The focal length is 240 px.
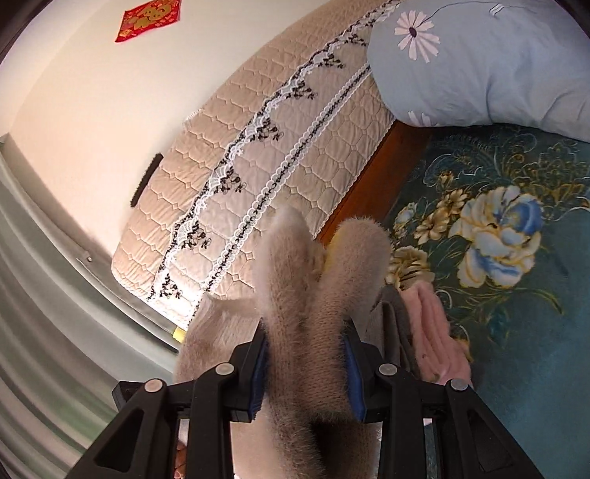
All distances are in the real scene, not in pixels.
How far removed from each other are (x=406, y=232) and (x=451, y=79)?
376 mm

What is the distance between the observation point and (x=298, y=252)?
0.134m

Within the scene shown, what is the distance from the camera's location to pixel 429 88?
417mm

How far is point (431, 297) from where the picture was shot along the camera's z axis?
29.4 cm

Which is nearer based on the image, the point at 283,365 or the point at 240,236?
the point at 283,365

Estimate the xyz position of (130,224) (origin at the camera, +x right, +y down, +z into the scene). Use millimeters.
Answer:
(-477, -54, 588)

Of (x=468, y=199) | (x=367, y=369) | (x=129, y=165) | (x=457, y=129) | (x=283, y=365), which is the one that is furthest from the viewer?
(x=129, y=165)

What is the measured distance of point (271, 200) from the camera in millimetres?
573

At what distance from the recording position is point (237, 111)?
584 millimetres

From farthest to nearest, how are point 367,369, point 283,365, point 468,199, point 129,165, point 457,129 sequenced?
point 129,165 → point 457,129 → point 468,199 → point 283,365 → point 367,369

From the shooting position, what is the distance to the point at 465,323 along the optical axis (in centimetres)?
25.9

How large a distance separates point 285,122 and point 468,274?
53.4cm

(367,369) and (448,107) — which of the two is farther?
(448,107)

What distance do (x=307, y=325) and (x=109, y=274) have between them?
2.848 ft

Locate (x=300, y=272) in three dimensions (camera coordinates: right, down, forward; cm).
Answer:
(0.3, 1.7, 12.5)

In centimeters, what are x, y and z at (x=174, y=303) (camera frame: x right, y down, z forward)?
(-32.5, 16.5, 57.4)

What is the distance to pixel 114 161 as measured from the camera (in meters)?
0.638

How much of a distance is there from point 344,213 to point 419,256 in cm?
24.2

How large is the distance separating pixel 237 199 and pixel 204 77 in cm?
50.0

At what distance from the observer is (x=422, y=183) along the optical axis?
1.803 feet

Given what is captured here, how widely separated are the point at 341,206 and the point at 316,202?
6.8cm

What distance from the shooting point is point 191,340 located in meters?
0.148

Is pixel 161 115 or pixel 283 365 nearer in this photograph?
pixel 283 365
